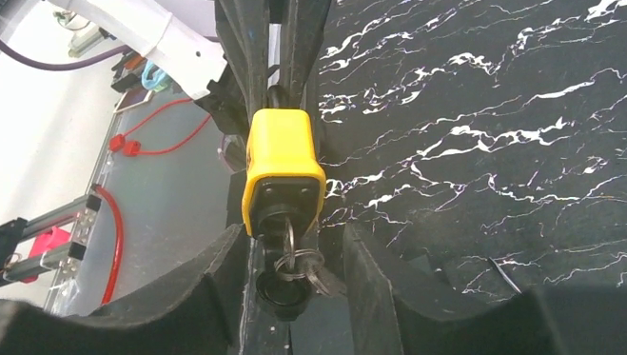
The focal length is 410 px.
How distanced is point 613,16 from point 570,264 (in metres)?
0.267

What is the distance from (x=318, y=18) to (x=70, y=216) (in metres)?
0.882

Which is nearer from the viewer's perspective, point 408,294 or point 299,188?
point 408,294

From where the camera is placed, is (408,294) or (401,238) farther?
(401,238)

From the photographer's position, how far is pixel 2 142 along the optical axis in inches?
76.90

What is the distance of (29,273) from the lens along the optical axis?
0.860 meters

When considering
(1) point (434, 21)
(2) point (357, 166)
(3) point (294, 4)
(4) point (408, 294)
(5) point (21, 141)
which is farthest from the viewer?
(5) point (21, 141)

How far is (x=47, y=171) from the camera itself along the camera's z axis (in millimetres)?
2091

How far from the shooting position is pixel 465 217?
16.13 inches

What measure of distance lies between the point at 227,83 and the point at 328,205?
197mm

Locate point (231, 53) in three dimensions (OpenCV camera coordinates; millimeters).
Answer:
(-43, -65, 216)

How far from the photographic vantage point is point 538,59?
45.0 cm

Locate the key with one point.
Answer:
(326,280)

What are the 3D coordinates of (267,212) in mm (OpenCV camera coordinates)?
(-17, 13, 152)

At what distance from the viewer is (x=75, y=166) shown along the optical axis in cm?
221.6

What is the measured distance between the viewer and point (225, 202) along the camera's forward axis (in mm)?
622

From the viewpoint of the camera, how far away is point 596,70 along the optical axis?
408 mm

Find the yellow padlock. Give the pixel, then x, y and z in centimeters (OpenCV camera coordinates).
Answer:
(279, 161), at (-1.2, -0.6, 14.3)

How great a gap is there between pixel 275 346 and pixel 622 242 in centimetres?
34.3
